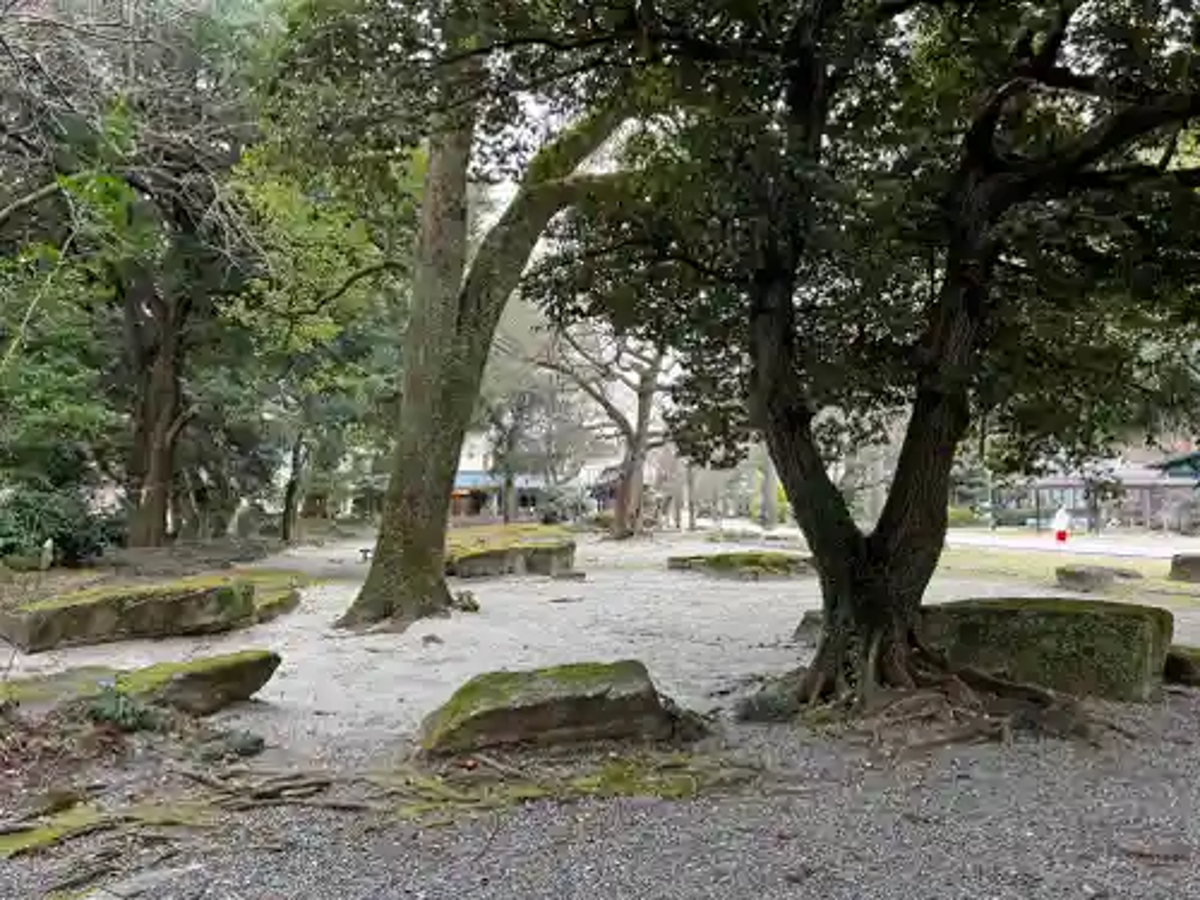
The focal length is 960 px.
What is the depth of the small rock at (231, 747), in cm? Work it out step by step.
Opposite edges: (198, 749), (265, 741)
Actual span ≈ 35.3 cm
Apparent span = √((265 − 198)² + (749 − 741)²) = 67 px
Depth = focal length × actual span ÷ apparent span = 960 × 35.3 ÷ 67 = 505.8 cm
